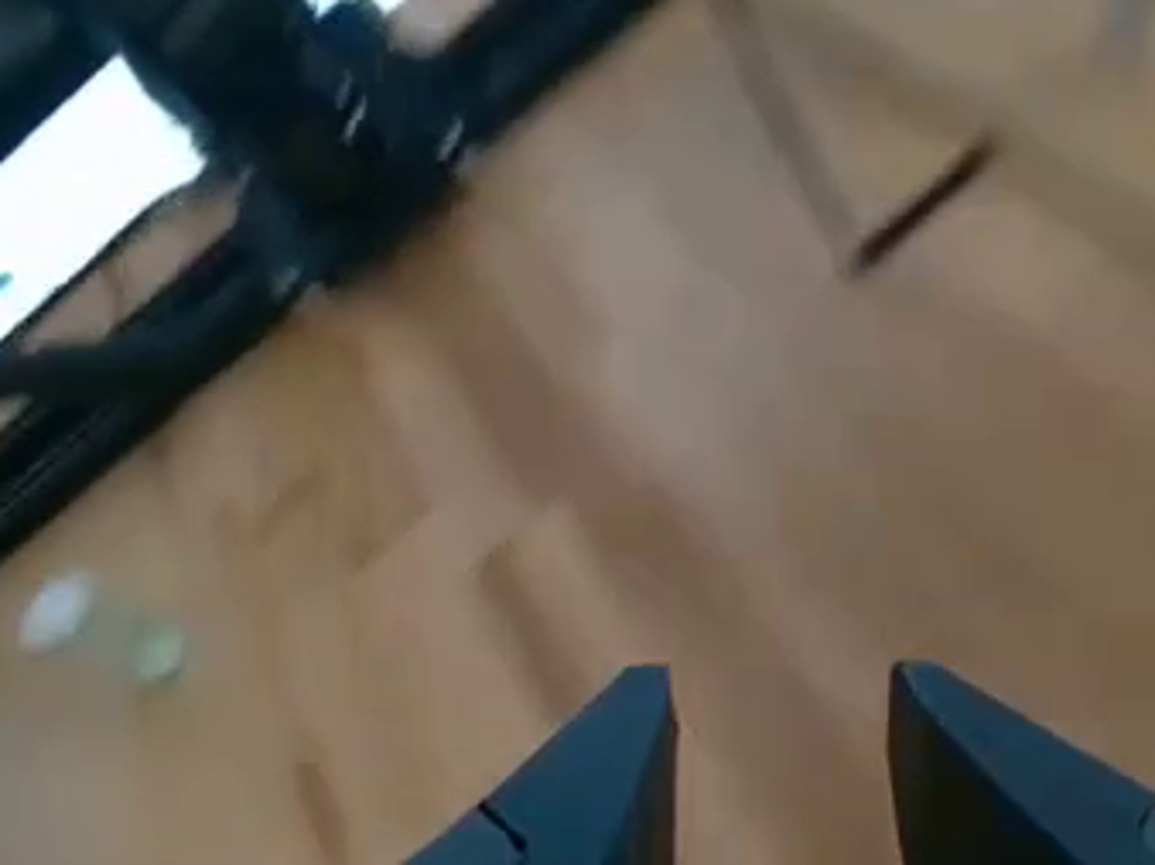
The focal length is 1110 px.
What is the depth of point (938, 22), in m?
0.250
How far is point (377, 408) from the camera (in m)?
0.510
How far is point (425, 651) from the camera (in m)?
0.430
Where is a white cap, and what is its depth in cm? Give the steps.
Pixel: (59, 613)
Edges: (32, 648), (87, 574)
Apparent span = √((87 - 32)² + (648 - 574)²) = 92 px
Real span ≈ 3.5 cm
Depth = focal length · real span / apparent span = 1110 · 3.5 / 92 = 42.2 cm
